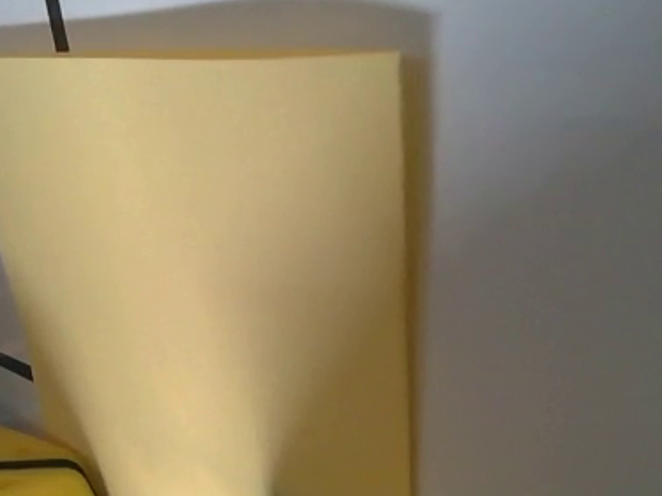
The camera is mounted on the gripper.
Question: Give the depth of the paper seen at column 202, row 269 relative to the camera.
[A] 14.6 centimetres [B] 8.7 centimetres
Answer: B

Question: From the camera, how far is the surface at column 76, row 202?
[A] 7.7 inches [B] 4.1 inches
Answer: B

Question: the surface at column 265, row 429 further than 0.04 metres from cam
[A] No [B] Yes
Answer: B

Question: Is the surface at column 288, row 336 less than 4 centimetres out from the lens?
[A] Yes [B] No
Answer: B

